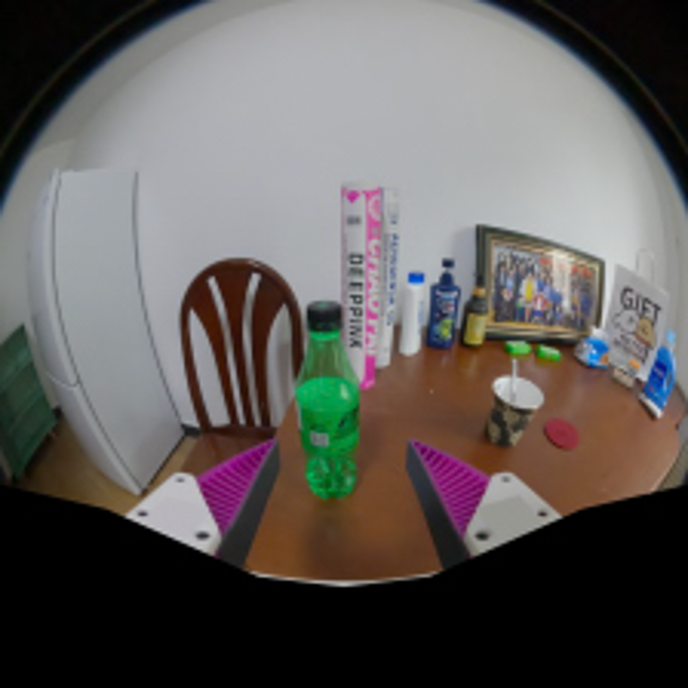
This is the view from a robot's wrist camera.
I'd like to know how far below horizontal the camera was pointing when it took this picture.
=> 25 degrees
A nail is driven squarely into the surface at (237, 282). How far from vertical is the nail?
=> 86 degrees
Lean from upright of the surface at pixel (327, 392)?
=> 29 degrees
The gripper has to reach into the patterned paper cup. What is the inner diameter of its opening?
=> 8.4 centimeters
